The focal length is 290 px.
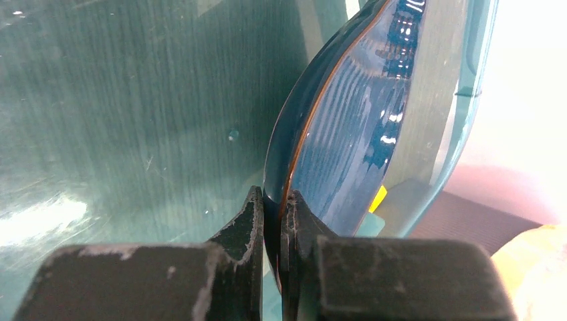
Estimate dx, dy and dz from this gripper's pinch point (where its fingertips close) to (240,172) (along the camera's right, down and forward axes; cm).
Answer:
(-2.8, -1.0, 5.9)

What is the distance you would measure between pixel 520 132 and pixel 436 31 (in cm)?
22.4

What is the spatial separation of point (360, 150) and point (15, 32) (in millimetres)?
193

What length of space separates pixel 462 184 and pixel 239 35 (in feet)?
1.578

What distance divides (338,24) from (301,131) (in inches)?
6.06

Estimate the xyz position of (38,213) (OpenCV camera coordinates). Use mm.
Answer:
(-115, 25, 134)

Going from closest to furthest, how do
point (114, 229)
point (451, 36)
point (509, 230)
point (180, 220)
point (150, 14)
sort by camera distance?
point (150, 14), point (114, 229), point (180, 220), point (509, 230), point (451, 36)

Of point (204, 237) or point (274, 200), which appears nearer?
point (274, 200)

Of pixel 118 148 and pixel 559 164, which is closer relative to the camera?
pixel 118 148

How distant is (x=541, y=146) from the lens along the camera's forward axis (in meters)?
0.405

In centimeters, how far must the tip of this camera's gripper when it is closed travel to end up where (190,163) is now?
6.4

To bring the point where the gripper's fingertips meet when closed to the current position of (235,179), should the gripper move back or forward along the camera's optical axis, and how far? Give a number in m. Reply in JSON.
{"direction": "forward", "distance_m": 0.059}

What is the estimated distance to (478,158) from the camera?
1.528 ft

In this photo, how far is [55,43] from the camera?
0.118m

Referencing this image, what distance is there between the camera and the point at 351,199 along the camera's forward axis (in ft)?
0.731

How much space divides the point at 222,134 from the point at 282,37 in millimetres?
76

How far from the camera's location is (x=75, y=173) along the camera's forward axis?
13.9 cm

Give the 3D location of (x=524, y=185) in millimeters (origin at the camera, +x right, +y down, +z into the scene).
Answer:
(367, 37, 436)

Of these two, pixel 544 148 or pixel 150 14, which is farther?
pixel 544 148

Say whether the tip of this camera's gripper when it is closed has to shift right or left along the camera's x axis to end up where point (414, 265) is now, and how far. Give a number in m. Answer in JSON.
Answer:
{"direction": "right", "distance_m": 0.018}

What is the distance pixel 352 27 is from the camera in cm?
12.1

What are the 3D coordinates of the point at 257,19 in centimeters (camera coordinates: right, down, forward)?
(-1.6, -8.7, 17.6)

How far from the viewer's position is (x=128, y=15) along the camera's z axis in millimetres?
131

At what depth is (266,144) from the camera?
0.217m

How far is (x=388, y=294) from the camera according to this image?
0.031 m

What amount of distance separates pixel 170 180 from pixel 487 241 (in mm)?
313

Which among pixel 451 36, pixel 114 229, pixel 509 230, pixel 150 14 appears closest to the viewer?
pixel 150 14
